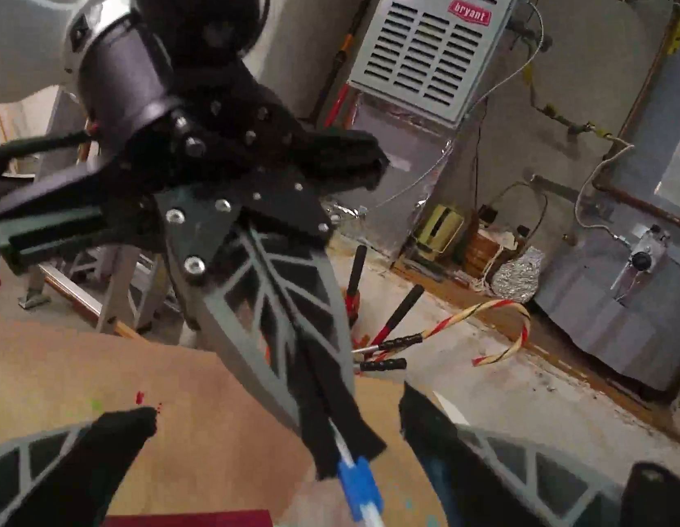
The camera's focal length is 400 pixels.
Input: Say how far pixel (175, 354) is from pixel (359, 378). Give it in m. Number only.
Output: 0.19
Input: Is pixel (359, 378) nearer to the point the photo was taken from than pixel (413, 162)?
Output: Yes.
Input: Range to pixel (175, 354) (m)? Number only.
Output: 0.30
